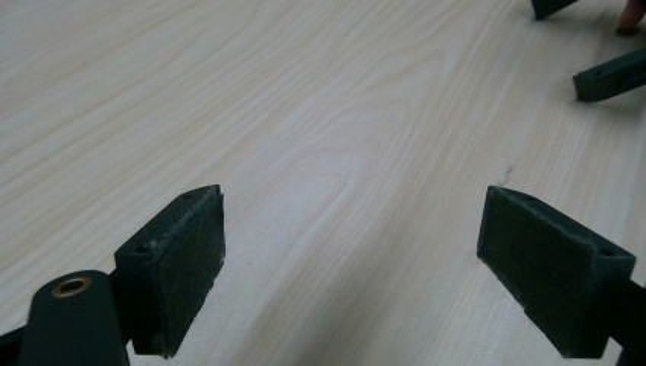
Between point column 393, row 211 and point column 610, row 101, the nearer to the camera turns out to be point column 393, row 211.
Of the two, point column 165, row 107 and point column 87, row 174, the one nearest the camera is point column 87, row 174.
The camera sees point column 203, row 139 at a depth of 6.9 inches.
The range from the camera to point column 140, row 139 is 6.8 inches.
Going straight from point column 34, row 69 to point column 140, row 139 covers 3.6 inches.
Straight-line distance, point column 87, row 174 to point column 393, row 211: 5.9 inches.
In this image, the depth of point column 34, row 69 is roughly 7.7 inches.
